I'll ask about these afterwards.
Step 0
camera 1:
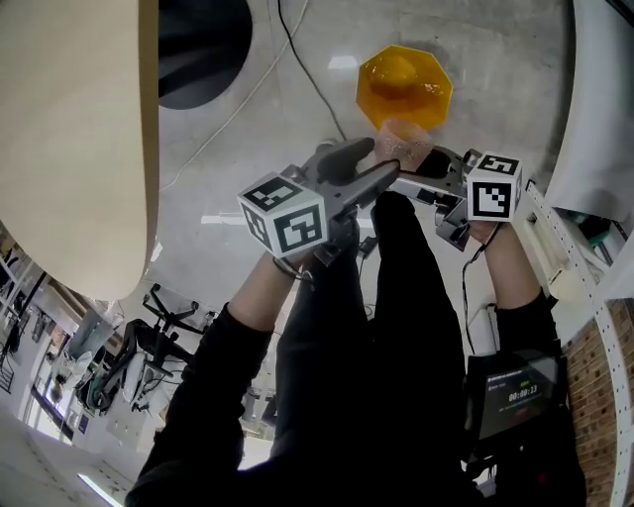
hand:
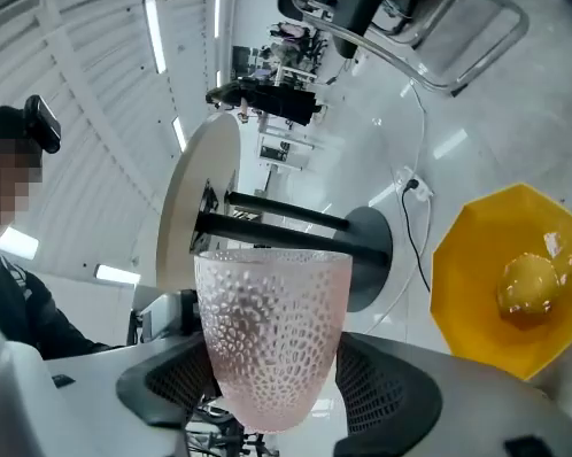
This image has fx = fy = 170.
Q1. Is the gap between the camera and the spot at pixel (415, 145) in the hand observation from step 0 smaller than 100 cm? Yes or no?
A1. Yes.

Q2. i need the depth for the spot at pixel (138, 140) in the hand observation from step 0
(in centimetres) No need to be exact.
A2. 240

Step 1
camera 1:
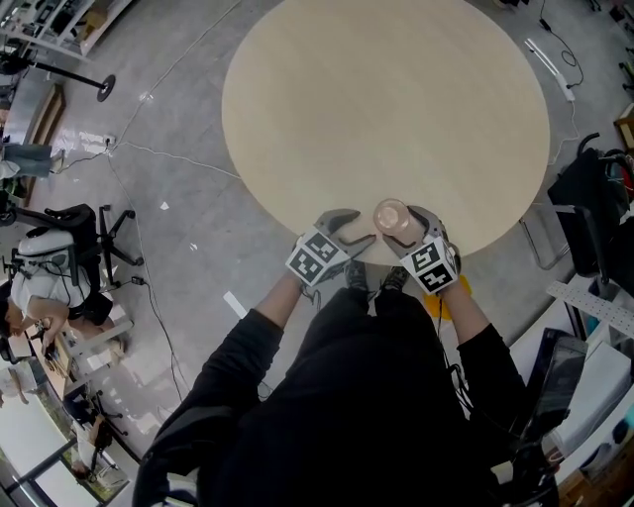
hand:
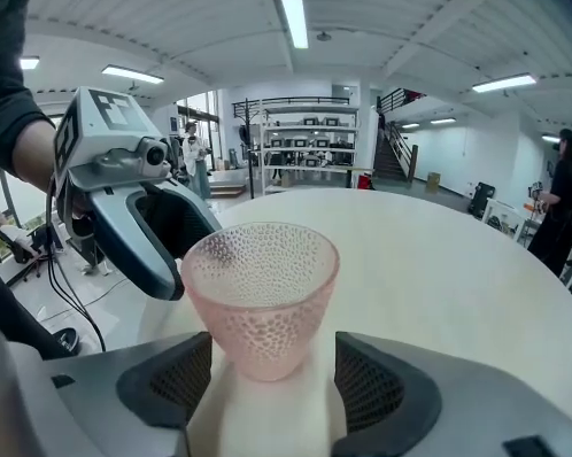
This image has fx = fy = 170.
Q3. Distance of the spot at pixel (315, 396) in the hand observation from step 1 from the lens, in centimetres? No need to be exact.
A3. 9

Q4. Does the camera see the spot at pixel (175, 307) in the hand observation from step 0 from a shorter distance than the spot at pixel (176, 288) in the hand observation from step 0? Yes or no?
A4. Yes.

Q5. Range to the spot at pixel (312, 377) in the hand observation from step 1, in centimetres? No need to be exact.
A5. 11

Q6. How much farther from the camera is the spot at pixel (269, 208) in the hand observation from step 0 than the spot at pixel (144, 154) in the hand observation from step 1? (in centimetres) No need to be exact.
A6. 82

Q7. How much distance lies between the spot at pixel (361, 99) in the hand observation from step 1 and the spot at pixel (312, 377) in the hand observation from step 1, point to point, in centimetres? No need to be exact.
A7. 468

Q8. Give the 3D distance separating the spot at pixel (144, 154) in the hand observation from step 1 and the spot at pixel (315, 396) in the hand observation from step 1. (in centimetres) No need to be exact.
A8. 24

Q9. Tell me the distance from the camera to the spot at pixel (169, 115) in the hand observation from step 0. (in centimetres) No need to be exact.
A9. 310

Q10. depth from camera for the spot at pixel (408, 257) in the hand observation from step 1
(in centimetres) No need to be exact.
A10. 27

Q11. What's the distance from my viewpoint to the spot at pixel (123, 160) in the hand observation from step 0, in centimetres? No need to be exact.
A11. 205

